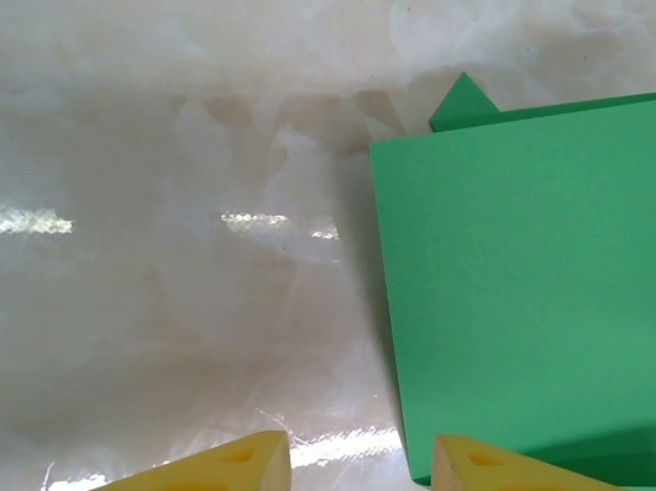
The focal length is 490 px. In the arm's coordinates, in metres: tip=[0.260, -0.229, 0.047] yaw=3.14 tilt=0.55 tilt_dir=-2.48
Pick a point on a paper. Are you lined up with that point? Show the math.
Paper: at (552, 288)
Going straight down, the gripper lands at: (303, 395)
Gap right in the picture: about 0.057 m
Gap up in the picture: about 0.028 m
Picture right, in the arm's axes = (cos(yaw), sin(yaw)) = (cos(3.14), sin(3.14)) = (-1.000, 0.002)
Picture up, in the arm's axes = (-sin(yaw), cos(yaw)) = (-0.002, -1.000)
Move = gap right * picture right + gap up * picture up = 0.057 * (-1.000, 0.002) + 0.028 * (-0.002, -1.000) = (-0.057, -0.028) m
Target = tip + move = (0.260, -0.229) + (-0.057, -0.028) = (0.203, -0.257) m
Length of the move = sqrt((-0.057)^2 + (-0.028)^2) = 0.064 m
Lined up (within 0.02 m)? 0.064 >= 0.02, so no
